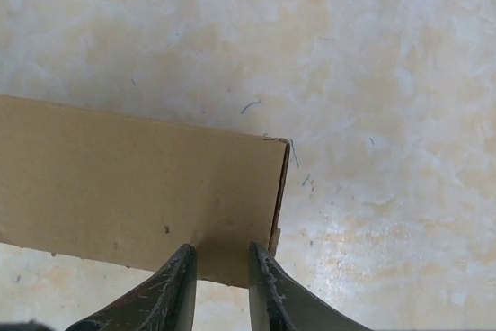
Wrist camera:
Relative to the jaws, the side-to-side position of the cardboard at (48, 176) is 0.07 meters to the left.
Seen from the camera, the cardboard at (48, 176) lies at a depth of 0.16 meters.
